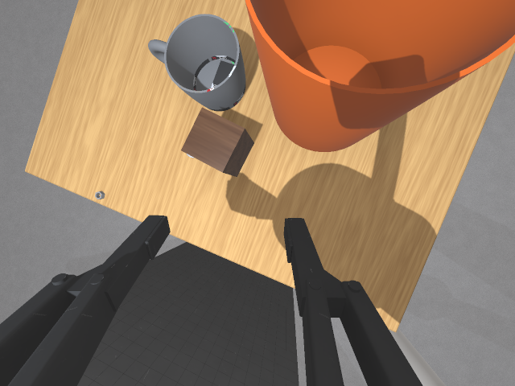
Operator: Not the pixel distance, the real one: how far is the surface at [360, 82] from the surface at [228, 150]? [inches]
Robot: 7 inches.
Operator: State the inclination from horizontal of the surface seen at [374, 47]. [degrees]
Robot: 88 deg.
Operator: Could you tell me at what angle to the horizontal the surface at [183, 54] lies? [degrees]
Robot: 86 deg.
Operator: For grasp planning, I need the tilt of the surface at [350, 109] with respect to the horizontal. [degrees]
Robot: 89 deg.
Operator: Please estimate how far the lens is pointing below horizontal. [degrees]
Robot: 82 deg.
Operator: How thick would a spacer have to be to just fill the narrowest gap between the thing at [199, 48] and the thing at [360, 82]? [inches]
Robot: 1 inch.
